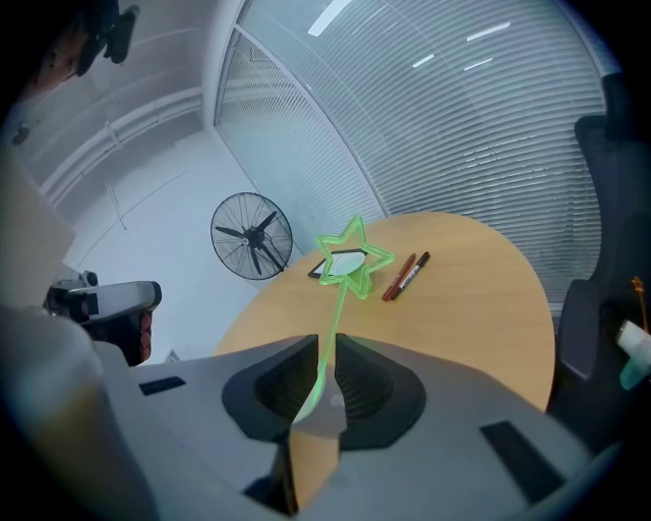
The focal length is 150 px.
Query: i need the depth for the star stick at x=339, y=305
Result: Maybe 35.1 cm.
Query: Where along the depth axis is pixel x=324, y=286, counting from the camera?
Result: Depth: 46.4 cm.
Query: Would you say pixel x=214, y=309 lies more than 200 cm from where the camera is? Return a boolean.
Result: False
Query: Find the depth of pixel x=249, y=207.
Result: Somewhere near 113.5 cm.
